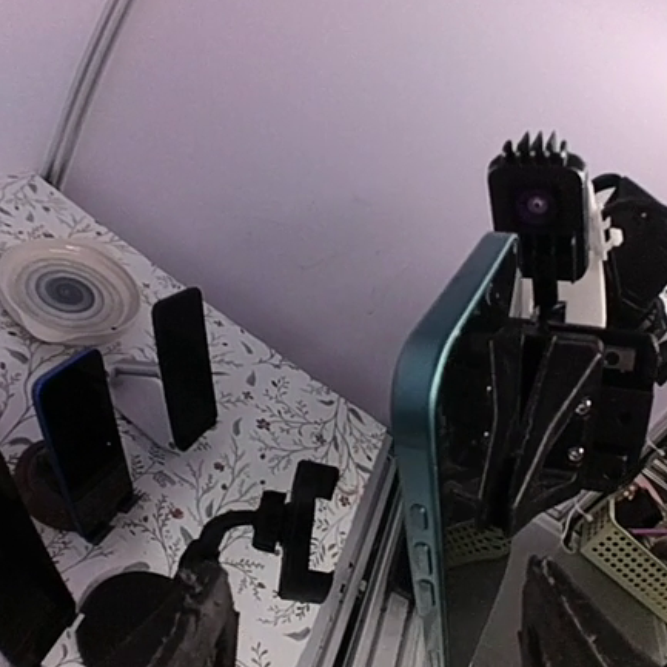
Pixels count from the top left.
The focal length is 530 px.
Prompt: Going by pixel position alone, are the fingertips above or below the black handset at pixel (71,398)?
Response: below

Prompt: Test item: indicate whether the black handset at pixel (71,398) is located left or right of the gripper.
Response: left

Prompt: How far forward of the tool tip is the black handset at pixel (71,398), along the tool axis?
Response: 20.8 cm

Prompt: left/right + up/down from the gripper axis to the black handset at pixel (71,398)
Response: 21.6 cm left / 10.1 cm down

